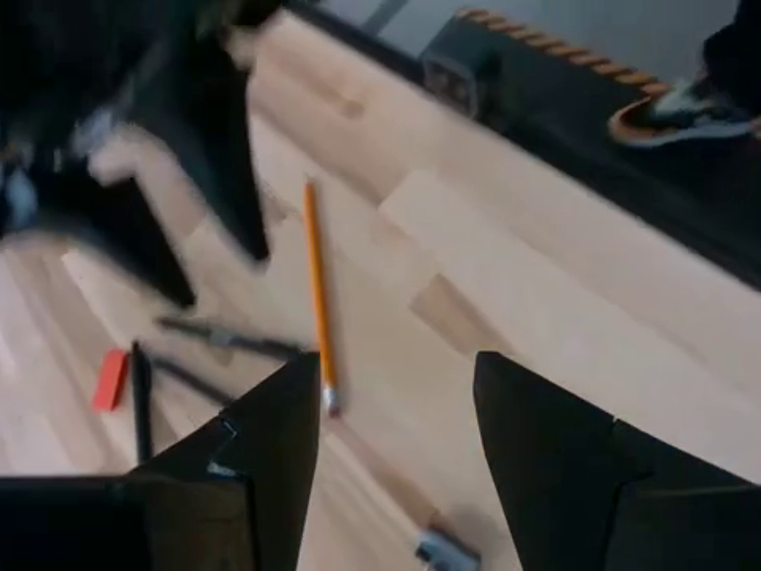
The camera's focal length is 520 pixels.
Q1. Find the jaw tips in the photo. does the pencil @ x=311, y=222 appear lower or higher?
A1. Higher

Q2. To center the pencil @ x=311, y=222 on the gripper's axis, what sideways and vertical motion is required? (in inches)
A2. Left: 1.9 inches, down: 1.2 inches

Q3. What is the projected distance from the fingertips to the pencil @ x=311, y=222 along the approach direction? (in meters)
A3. 0.289 meters

